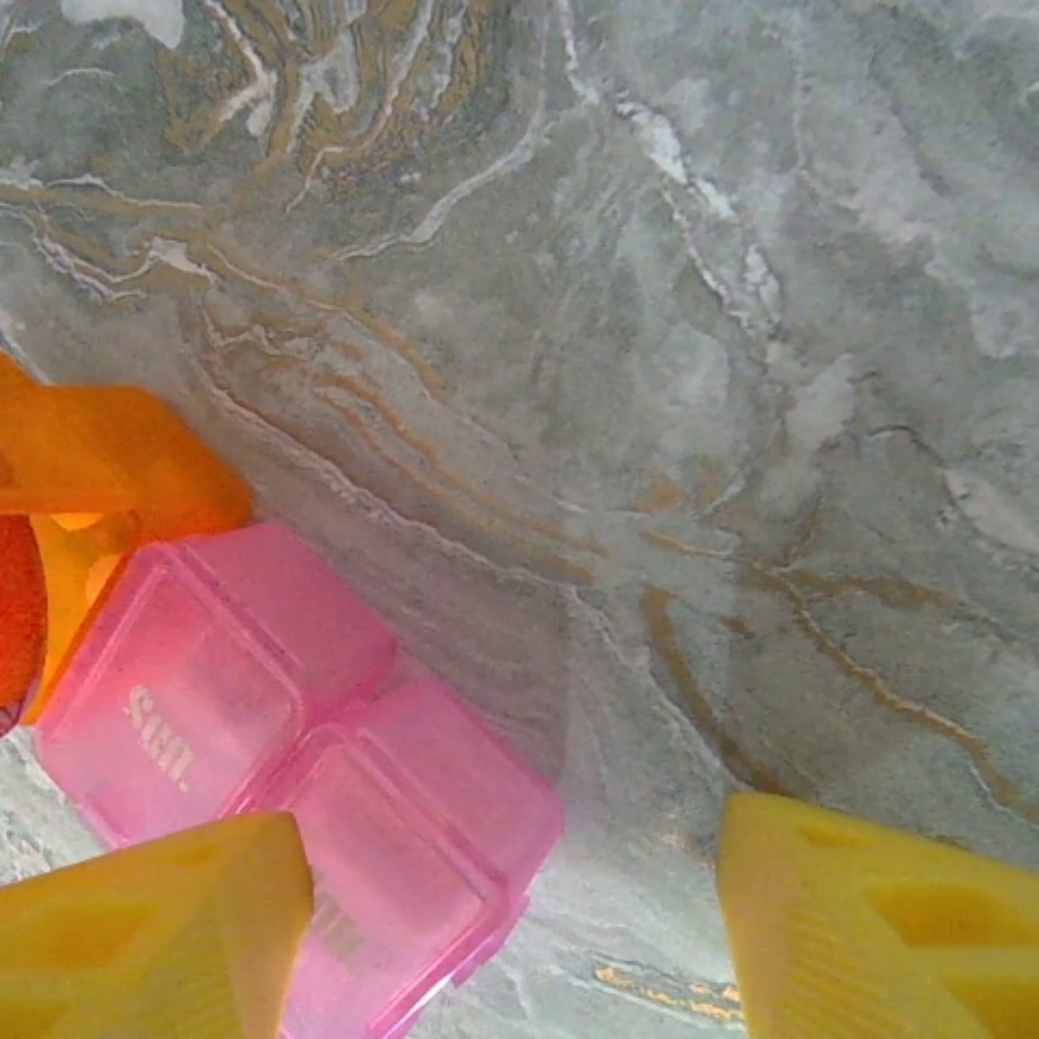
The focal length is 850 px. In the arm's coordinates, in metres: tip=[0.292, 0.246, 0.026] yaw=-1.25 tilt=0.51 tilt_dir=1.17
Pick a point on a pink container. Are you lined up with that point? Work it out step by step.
Pink container: pixel (421, 834)
Where the gripper would land: (508, 840)
Offset right in the picture ~ -0.006 m
Offset up in the picture ~ 0.003 m
Picture right, in the arm's axes = (cos(yaw), sin(yaw)) = (cos(-1.25), sin(-1.25)) = (0.315, -0.949)
Picture up, in the arm's axes = (-sin(yaw), cos(yaw)) = (0.949, 0.315)
Move = offset right * picture right + offset up * picture up = -0.006 * (0.315, -0.949) + 0.003 * (0.949, 0.315) = (0.001, 0.007) m
Target = tip + move = (0.292, 0.246) + (0.001, 0.007) = (0.293, 0.253) m
Distance to move = sqrt(0.001**2 + 0.007**2) = 0.007 m
Lined up (within 0.02 m)? 0.007 < 0.02, so yes
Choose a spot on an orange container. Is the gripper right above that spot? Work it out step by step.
Orange container: pixel (128, 488)
Where the gripper would land: (508, 840)
Offset right in the picture ~ -0.044 m
Offset up in the picture ~ 0.040 m
Picture right, in the arm's axes = (cos(yaw), sin(yaw)) = (cos(-1.25), sin(-1.25)) = (0.315, -0.949)
Picture up, in the arm's axes = (-sin(yaw), cos(yaw)) = (0.949, 0.315)
Move = offset right * picture right + offset up * picture up = -0.044 * (0.315, -0.949) + 0.040 * (0.949, 0.315) = (0.024, 0.054) m
Target = tip + move = (0.292, 0.246) + (0.024, 0.054) = (0.316, 0.300) m
Distance to move = sqrt(0.024**2 + 0.054**2) = 0.059 m
Lined up (within 0.02 m)? 0.059 >= 0.02, so no
